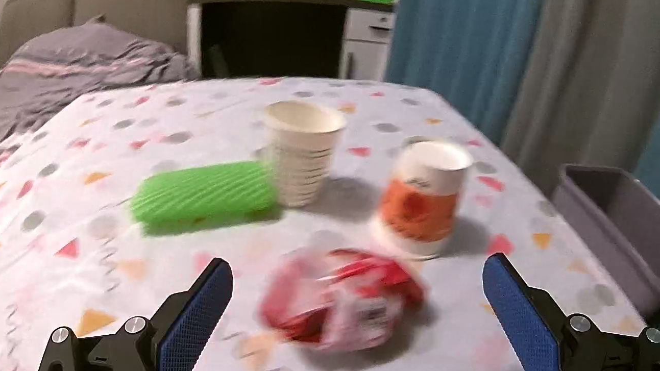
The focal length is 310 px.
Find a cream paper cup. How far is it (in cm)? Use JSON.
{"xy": [303, 159], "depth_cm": 24.7}
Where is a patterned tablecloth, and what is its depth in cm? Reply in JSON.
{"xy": [107, 258], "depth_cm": 18.3}
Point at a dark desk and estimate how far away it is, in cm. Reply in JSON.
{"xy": [270, 33], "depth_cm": 142.6}
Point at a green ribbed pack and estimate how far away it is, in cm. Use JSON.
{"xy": [204, 198], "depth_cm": 23.2}
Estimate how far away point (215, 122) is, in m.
0.40
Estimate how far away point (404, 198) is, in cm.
23.0
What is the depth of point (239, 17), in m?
1.37
